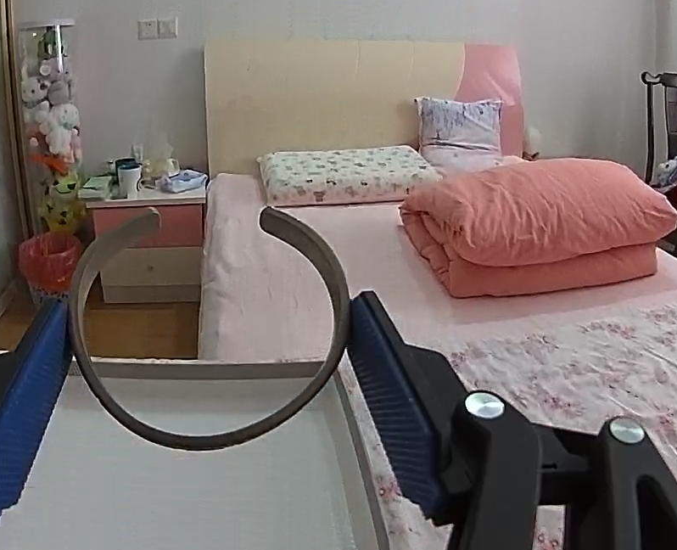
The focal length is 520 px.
Depth ordering question: the spot at pixel (500, 298) in front of the tray at pixel (281, 519) relative to the camera? -> no
What distance is the spot at pixel (147, 105) from the camera at? (in m) Answer in a sentence. -> Seen from the camera, the spot at pixel (147, 105) lies at a depth of 2.1 meters.
I'm trying to figure out if the spot at pixel (71, 148) or the spot at pixel (174, 496) is closer to the camera. Which? Answer in a sentence. -> Of the spot at pixel (71, 148) and the spot at pixel (174, 496), nearest the camera position is the spot at pixel (174, 496).
what is distance of the spot at pixel (254, 96) to the camera
(in m) Answer in a sentence. -> In camera coordinates, the spot at pixel (254, 96) has a depth of 2.1 meters.
Compare the spot at pixel (421, 439) with the spot at pixel (193, 207): which one is closer to the camera? Answer in a sentence. -> Of the spot at pixel (421, 439) and the spot at pixel (193, 207), nearest the camera position is the spot at pixel (421, 439).
Say how far the tray at pixel (281, 519) is from the spot at pixel (421, 439). (in m) Answer in a sentence. -> The direct distance between the tray at pixel (281, 519) and the spot at pixel (421, 439) works out to 0.3 meters.
